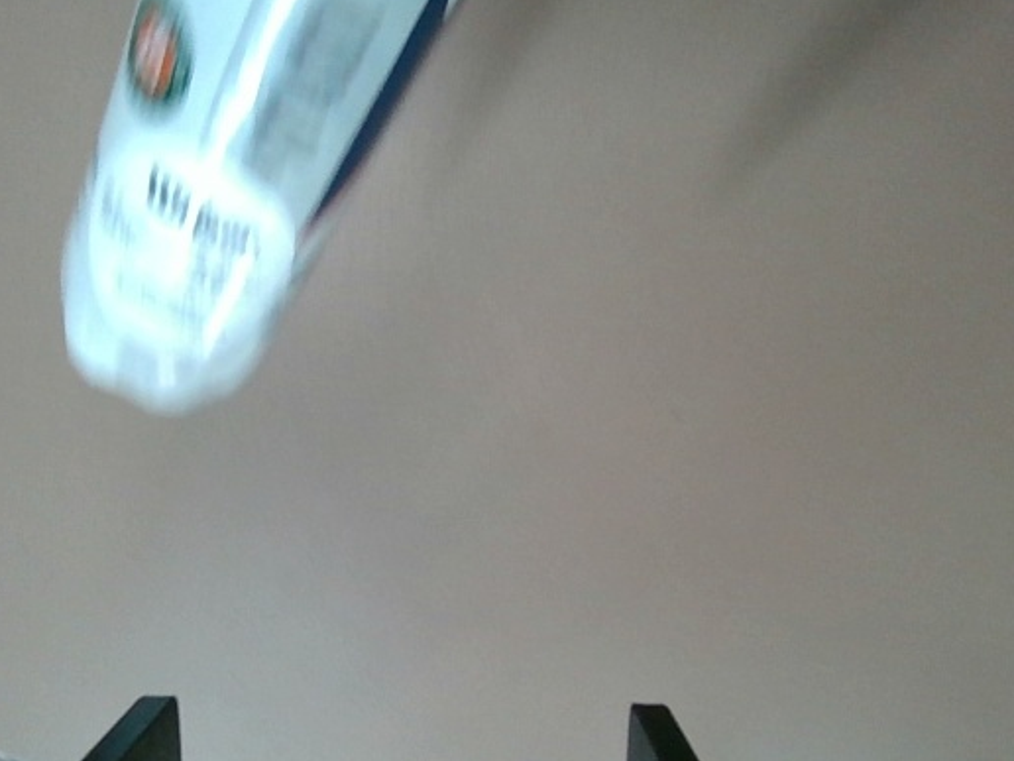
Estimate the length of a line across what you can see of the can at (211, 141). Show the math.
Real size ~ 6.6 cm
Opposite edges: (112, 84), (326, 208)
Apparent size = sqrt((326 - 112)**2 + (208 - 84)**2) = 247 px
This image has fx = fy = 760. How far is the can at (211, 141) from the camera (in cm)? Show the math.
Distance = focal length * real size / apparent size = 760 * 6.6 / 247 = 20.3 cm
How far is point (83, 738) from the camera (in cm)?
61.5
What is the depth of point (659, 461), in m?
0.359
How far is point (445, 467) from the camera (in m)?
0.374
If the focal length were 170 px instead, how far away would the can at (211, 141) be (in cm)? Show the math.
Distance = focal length * real size / apparent size = 170 * 6.6 / 247 = 4.5 cm
